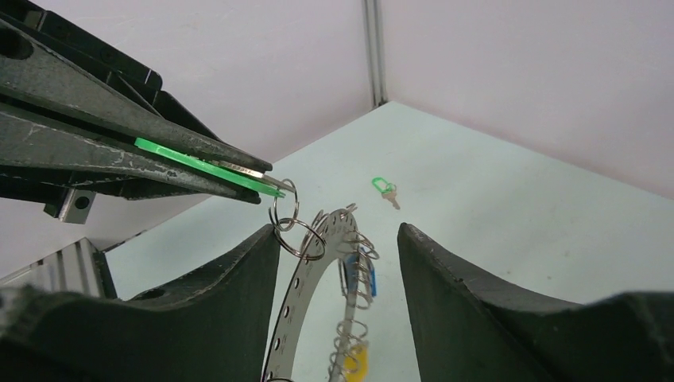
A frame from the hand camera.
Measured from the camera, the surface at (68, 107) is 102 mm away.
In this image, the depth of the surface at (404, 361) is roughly 378 mm.
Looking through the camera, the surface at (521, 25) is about 548 mm away.
